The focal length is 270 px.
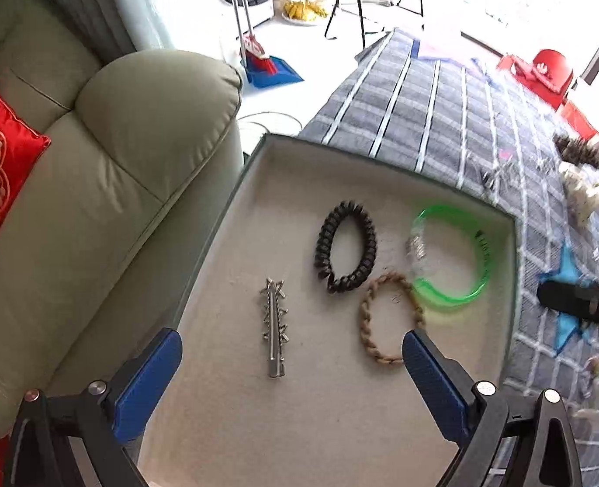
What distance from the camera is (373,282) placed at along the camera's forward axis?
0.575 feet

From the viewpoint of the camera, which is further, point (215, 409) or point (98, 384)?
point (215, 409)

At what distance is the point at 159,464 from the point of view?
0.415ft

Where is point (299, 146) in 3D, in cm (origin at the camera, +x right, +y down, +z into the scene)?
(0.0, -7.2, 19.1)

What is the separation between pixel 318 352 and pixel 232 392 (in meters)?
0.063

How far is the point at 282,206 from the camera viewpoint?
20.0 cm

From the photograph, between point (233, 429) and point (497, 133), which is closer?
point (233, 429)

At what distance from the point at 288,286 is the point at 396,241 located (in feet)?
0.276

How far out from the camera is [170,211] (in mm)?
420

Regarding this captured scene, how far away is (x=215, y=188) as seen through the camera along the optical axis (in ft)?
1.599

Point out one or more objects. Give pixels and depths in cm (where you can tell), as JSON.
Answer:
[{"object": "braided tan band", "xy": [389, 319]}, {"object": "silver hair clip", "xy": [274, 326], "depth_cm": 16.5}, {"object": "black spiral hair tie", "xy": [345, 247]}, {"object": "green bangle", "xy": [453, 255]}, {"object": "beige armchair", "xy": [92, 199], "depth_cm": 30.9}, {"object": "shallow beige-lined box", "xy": [332, 457], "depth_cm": 13.6}]

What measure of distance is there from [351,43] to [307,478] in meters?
1.747

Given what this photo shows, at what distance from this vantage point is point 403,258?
0.184 metres

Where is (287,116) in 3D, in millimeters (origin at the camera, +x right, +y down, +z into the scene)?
(-46, -510, 995)

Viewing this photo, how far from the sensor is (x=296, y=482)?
0.421 ft

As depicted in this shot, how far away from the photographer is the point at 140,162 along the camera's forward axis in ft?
1.073

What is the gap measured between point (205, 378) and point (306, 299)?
87 millimetres

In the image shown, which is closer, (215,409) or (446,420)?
(446,420)
